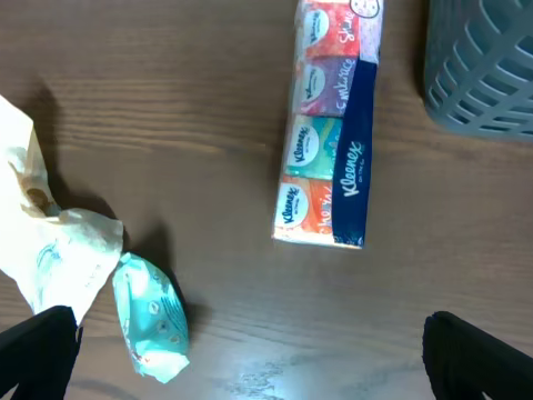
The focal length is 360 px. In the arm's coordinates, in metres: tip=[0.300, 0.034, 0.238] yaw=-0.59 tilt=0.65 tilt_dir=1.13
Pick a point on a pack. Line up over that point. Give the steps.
Pack: at (328, 133)
Spot straight below the gripper: (276, 284)
Offset right in the image: about 0.044 m
Offset up in the image: about 0.125 m
Image right, in the arm's axes = (cos(yaw), sin(yaw)) = (cos(-0.59), sin(-0.59)) = (0.831, -0.556)
Image up, in the arm's axes = (-sin(yaw), cos(yaw)) = (0.556, 0.831)
Move = offset right * image right + offset up * image up = 0.044 * (0.831, -0.556) + 0.125 * (0.556, 0.831) = (0.106, 0.079) m
Goal = tip + move = (0.300, 0.034) + (0.106, 0.079) = (0.406, 0.113) m
Length of the move = sqrt(0.106^2 + 0.079^2) = 0.132 m
Already lined up (within 0.02 m)? 0.132 >= 0.02, so no
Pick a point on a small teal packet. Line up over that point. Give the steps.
Small teal packet: at (150, 317)
Spot straight below the gripper: (276, 284)
Offset right in the image: about -0.109 m
Offset up in the image: about -0.029 m
Image right, in the arm's axes = (cos(yaw), sin(yaw)) = (cos(-0.59), sin(-0.59)) = (0.831, -0.556)
Image up, in the arm's axes = (-sin(yaw), cos(yaw)) = (0.556, 0.831)
Move = offset right * image right + offset up * image up = -0.109 * (0.831, -0.556) + (-0.029) * (0.556, 0.831) = (-0.107, 0.037) m
Goal = tip + move = (0.300, 0.034) + (-0.107, 0.037) = (0.193, 0.071) m
Length of the move = sqrt((-0.107)^2 + 0.037^2) = 0.113 m
Already lined up (within 0.02 m)? 0.113 >= 0.02, so no
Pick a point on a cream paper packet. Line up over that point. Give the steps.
Cream paper packet: at (4, 211)
Spot straight below the gripper: (276, 284)
Offset right in the image: about -0.263 m
Offset up in the image: about 0.065 m
Image right, in the arm's axes = (cos(yaw), sin(yaw)) = (cos(-0.59), sin(-0.59)) = (0.831, -0.556)
Image up, in the arm's axes = (-sin(yaw), cos(yaw)) = (0.556, 0.831)
Move = offset right * image right + offset up * image up = -0.263 * (0.831, -0.556) + 0.065 * (0.556, 0.831) = (-0.182, 0.200) m
Goal = tip + move = (0.300, 0.034) + (-0.182, 0.200) = (0.118, 0.234) m
Length of the move = sqrt((-0.182)^2 + 0.200^2) = 0.270 m
Already lined up (within 0.02 m)? 0.270 >= 0.02, so no
